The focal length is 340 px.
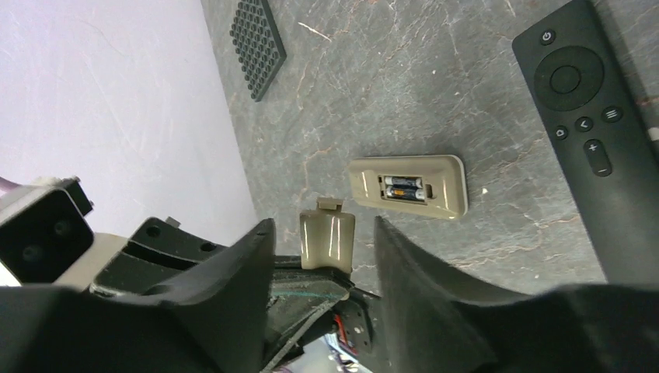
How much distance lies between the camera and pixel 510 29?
20.2 centimetres

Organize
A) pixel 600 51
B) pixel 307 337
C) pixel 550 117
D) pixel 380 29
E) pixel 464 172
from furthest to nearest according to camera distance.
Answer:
pixel 307 337 → pixel 380 29 → pixel 464 172 → pixel 550 117 → pixel 600 51

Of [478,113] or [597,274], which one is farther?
[478,113]

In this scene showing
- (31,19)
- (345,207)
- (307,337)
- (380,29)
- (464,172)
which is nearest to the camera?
(464,172)

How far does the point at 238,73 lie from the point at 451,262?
48.0cm

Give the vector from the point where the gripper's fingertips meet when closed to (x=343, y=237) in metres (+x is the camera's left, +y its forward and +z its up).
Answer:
(-0.009, 0.010, -0.007)

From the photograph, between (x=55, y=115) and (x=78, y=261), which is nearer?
(x=78, y=261)

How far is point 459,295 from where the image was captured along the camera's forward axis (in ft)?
0.22

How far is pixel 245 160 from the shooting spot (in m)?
0.68

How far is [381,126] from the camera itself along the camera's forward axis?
31.9 centimetres

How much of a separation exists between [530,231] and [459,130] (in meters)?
0.09

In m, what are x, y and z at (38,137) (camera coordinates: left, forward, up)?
(0.500, 0.575, 0.086)

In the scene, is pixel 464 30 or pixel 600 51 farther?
pixel 464 30

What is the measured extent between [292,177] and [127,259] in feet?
1.14

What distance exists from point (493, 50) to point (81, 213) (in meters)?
0.27

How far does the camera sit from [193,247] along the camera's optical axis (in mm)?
188

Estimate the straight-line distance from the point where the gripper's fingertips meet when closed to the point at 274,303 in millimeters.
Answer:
52

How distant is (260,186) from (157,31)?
14.98 inches

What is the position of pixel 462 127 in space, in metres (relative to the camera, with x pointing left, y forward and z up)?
(-0.099, 0.246, 0.044)

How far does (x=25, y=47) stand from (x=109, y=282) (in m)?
0.65

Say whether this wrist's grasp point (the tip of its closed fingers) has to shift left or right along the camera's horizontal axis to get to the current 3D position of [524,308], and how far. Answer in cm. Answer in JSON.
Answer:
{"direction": "right", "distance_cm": 2.5}

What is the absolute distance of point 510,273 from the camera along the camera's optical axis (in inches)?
9.55

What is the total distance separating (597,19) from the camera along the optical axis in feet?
0.53

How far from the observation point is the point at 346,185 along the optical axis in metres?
0.39

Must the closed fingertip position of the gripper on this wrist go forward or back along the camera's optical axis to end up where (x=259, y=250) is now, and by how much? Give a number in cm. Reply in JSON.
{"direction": "back", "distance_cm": 4.0}

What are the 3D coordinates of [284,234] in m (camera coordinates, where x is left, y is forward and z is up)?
(0.077, 0.599, -0.084)

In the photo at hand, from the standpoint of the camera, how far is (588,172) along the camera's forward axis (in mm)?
175
